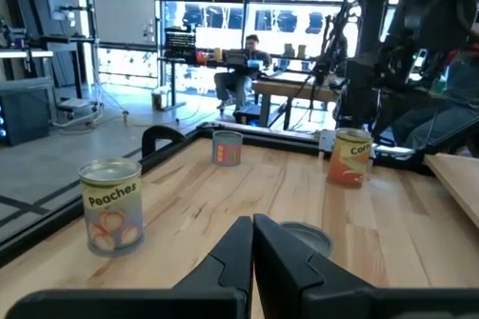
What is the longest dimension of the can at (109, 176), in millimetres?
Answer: 115
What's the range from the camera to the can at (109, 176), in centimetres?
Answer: 33.8
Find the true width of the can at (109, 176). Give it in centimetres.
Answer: 6.4
